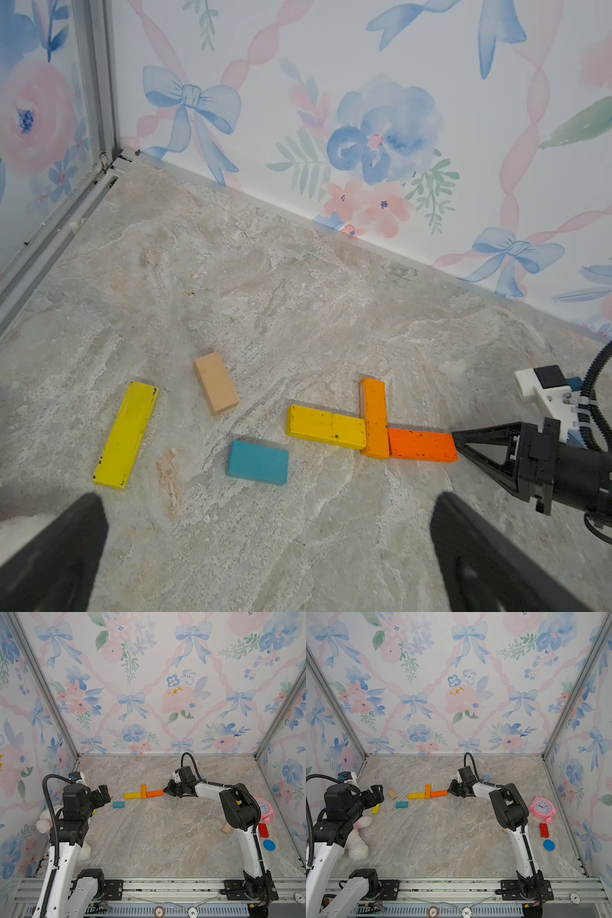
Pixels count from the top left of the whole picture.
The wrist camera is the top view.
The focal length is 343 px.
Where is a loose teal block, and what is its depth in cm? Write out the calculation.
Position in the image: (257, 463)
Edge pixels: (228, 457), (288, 468)
Size in the image = sqrt((288 - 228)^2 + (468 - 457)^2) = 61 px
Actual size ≈ 5.9 cm
Distance from the camera = focal length * actual size / size in the image = 343 * 5.9 / 61 = 33.2 cm
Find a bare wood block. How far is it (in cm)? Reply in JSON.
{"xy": [215, 383], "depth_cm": 36.4}
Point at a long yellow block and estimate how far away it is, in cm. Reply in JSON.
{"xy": [126, 432], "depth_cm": 31.6}
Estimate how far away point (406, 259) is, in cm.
59.7
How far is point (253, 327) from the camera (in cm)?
42.9
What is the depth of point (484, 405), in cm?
47.1
